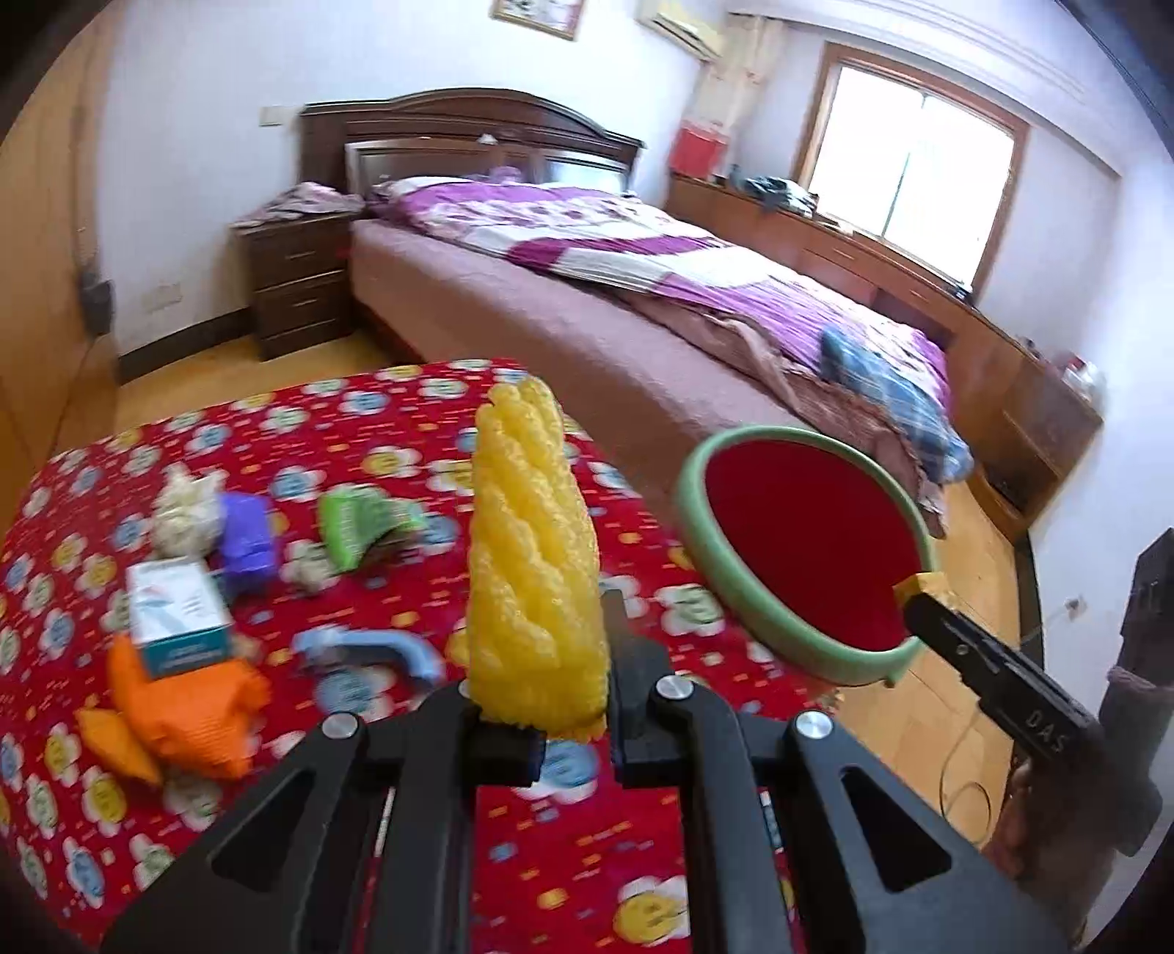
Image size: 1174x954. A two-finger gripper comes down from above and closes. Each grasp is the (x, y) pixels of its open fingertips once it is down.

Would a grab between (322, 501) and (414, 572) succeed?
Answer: Yes

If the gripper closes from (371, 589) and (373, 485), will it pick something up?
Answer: Yes

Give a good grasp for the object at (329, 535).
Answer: [[362, 491], [377, 583]]

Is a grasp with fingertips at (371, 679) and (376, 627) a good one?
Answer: Yes

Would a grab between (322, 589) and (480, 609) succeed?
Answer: No

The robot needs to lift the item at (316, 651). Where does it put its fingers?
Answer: [[365, 685], [381, 622]]

